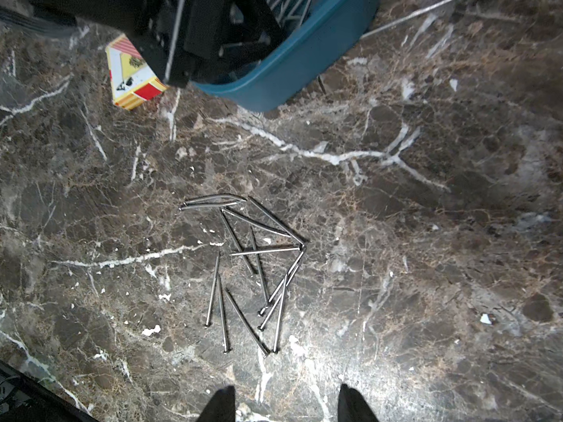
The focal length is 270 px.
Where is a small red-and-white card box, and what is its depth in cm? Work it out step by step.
Position in the image: (133, 83)
Edge pixels: (106, 54), (145, 101)
Apparent size = sqrt((145 - 106)^2 + (101 - 54)^2) = 61 px
Real size: about 6.8 cm
Distance = focal length * real size / apparent size = 270 * 6.8 / 61 = 30.1 cm
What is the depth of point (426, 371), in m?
0.203
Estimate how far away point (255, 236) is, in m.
0.258
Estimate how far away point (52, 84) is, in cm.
38.2
